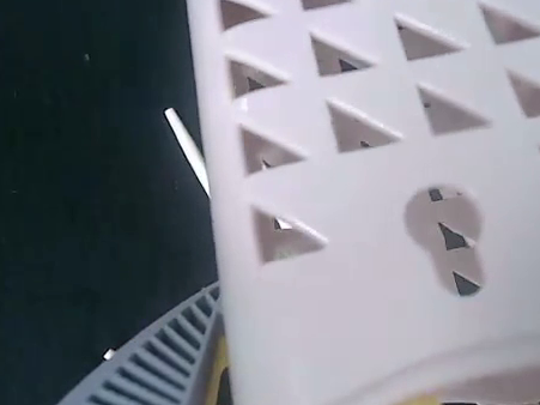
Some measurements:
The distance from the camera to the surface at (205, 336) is 15.1 cm.
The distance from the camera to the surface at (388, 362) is 10.7 cm.
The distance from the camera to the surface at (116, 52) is 21.7 cm.
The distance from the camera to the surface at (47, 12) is 21.6 cm.
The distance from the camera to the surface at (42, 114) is 22.4 cm.
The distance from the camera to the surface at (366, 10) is 14.6 cm.
